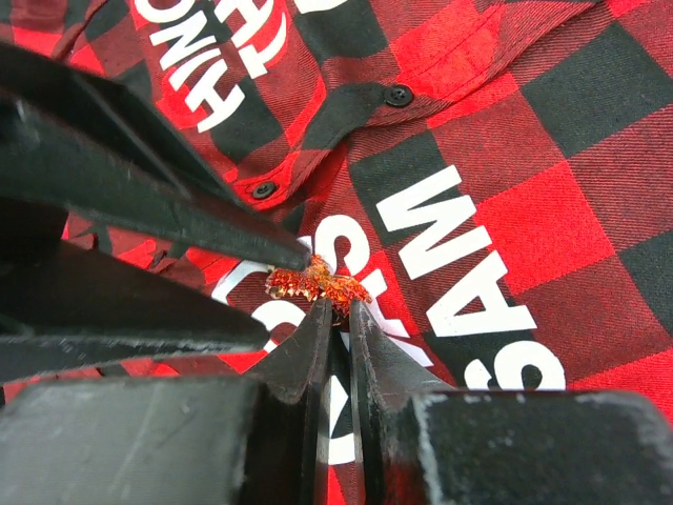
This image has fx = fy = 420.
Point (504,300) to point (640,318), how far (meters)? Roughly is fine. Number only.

0.05

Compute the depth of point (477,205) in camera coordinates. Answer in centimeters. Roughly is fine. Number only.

17

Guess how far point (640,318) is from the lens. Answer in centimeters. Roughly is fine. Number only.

14

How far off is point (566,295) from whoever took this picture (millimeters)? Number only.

154

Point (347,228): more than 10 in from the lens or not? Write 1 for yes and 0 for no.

0

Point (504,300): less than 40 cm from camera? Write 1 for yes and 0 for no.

1

